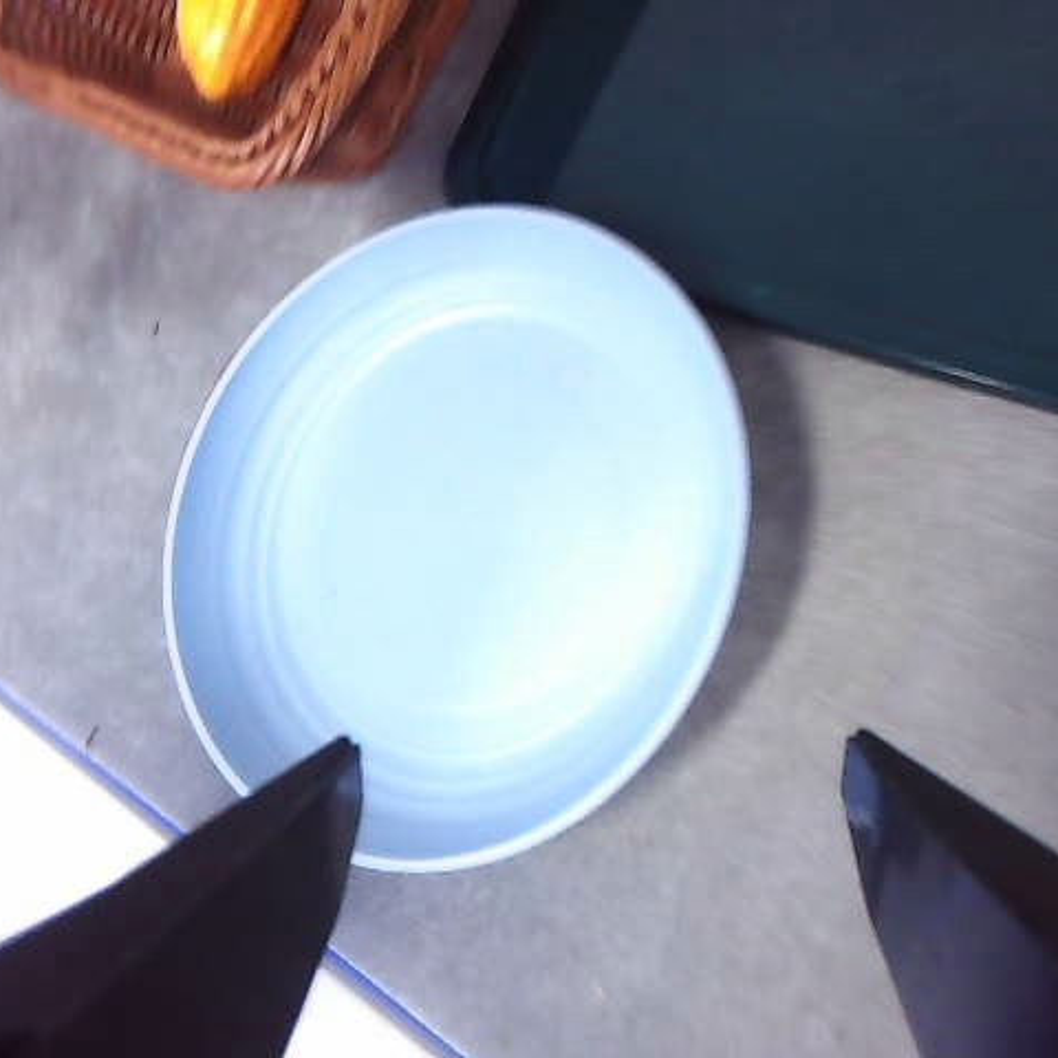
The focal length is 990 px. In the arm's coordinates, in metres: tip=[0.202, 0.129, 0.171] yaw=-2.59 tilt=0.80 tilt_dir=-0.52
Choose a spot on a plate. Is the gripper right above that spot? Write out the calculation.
Plate: pixel (457, 532)
Where the gripper would land: (859, 805)
Offset right in the image ≈ -0.118 m
Offset up in the image ≈ 0.085 m
Image right, in the arm's axes = (cos(yaw), sin(yaw)) = (cos(-2.59), sin(-2.59)) = (-0.852, -0.524)
Image up, in the arm's axes = (-sin(yaw), cos(yaw)) = (0.524, -0.852)
Move = offset right × image right + offset up × image up = -0.118 × (-0.852, -0.524) + 0.085 × (0.524, -0.852) = (0.145, -0.011) m
Goal = tip + move = (0.202, 0.129) + (0.145, -0.011) = (0.347, 0.118) m
Distance to move = √(0.145² + (-0.011)²) = 0.145 m
Lined up (within 0.02 m)? 0.145 ≥ 0.02, so no
